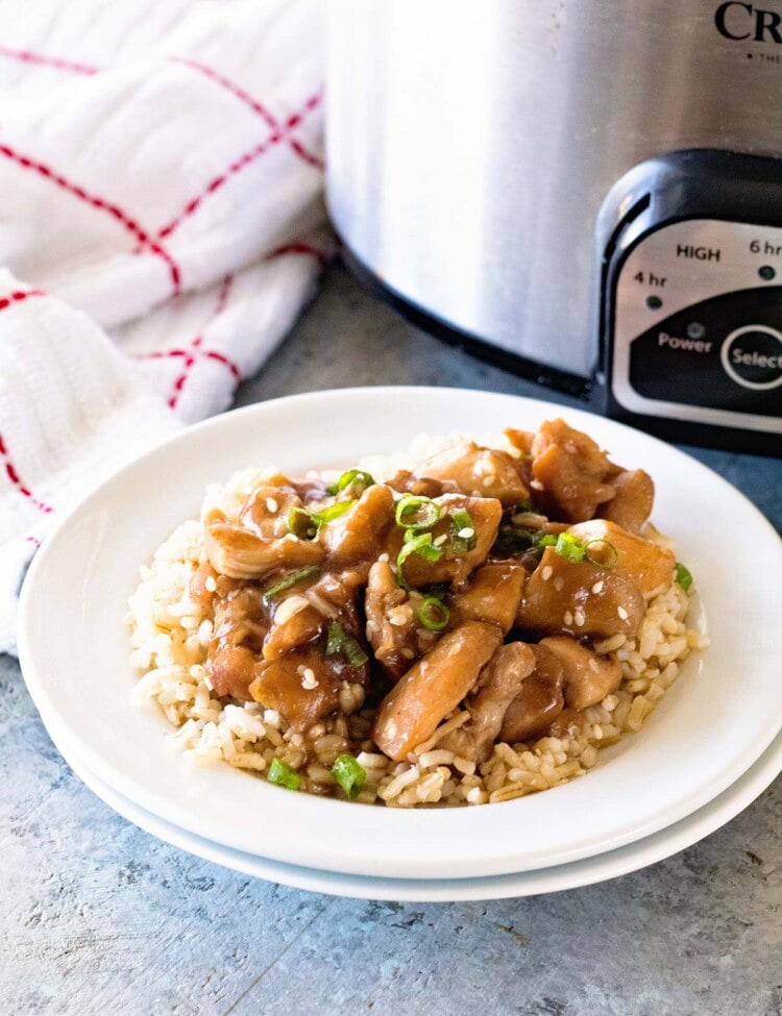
Say the depth of the chicken piece near (433, 688). Measure in centimetres. Just the number.

55.6

Identify the one closer to the camera: the green onion garnish near (315, 519) or the point at (473, 224).

green onion garnish near (315, 519)

Find the depth of the point at (346, 548). Measure in centimetres. Just the number.

58.3

Is the point at (48, 438) nearer to the point the photo was taken from than the point at (123, 635)? Write 1 for yes and 0 for no.

0

In the actual world, the chicken piece near (433, 688) is how far from the point at (473, 224)? Measure in centimetres. Just the number.

22.2

